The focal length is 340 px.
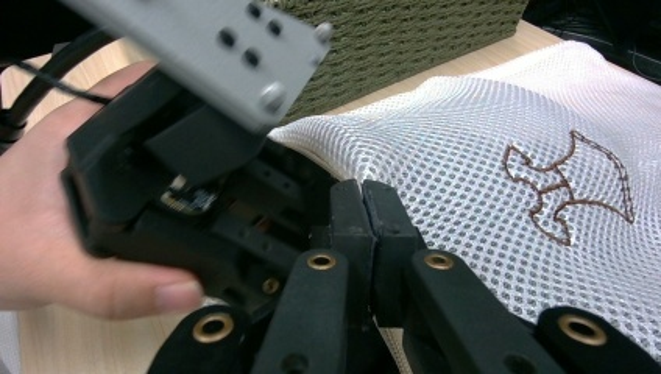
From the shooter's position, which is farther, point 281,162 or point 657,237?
point 657,237

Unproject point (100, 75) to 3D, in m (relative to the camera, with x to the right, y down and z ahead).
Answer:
(-0.262, -0.127, 0.384)

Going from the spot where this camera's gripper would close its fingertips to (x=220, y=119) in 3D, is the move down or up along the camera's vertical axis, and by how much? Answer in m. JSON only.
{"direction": "up", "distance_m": 0.021}

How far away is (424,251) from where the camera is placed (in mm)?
94

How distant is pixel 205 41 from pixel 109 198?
45mm

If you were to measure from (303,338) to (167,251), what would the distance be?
1.76 inches

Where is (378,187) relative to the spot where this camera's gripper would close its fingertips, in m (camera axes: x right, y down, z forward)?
(0.009, -0.006, 0.015)

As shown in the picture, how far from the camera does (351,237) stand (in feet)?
0.320

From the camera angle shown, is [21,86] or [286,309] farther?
[21,86]

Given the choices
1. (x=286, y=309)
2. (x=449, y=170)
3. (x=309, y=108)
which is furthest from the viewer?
(x=309, y=108)

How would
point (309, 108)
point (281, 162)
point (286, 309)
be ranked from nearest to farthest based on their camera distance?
point (286, 309) → point (281, 162) → point (309, 108)

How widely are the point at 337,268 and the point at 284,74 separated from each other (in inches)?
1.91

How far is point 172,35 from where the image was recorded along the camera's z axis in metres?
0.058

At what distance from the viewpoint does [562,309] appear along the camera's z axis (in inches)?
2.87

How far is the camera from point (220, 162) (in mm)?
80

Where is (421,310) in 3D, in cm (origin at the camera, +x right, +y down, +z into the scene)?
(2.2, 3.0, 8.1)

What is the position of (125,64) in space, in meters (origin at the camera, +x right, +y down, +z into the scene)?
(-0.241, -0.144, 0.396)

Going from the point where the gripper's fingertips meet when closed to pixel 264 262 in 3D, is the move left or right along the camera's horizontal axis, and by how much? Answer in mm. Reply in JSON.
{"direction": "left", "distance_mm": 31}

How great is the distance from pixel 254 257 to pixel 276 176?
0.050 meters

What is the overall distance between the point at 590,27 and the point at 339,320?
69.90 inches

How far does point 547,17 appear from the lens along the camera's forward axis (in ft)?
4.673

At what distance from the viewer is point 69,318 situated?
0.729 feet

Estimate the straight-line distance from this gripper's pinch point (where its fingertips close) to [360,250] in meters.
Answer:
0.018

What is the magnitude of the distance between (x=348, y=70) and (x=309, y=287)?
0.892 ft

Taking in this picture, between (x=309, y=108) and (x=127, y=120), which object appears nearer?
(x=127, y=120)

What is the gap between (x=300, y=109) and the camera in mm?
318

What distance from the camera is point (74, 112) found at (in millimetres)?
102
